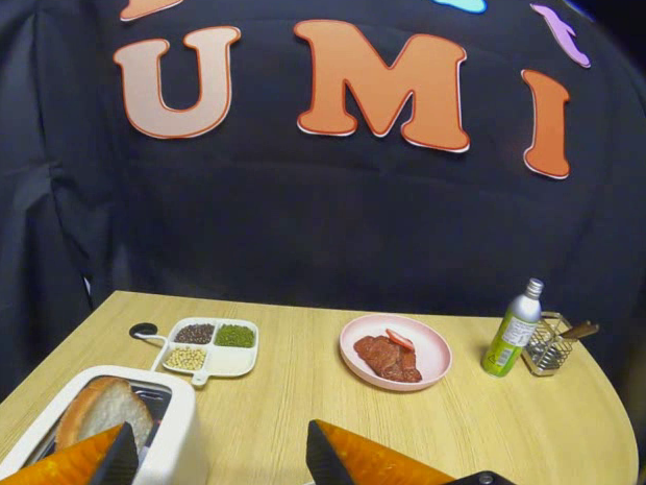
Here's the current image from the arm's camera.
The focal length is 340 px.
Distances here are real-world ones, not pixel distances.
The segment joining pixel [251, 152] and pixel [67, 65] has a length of fifty-nine centimetres.
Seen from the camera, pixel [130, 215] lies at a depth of seventy-eight centimetres.
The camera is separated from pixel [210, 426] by thirty-five centimetres.
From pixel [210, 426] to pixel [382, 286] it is fifty-four centimetres.
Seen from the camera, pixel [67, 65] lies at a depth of sixty centimetres.
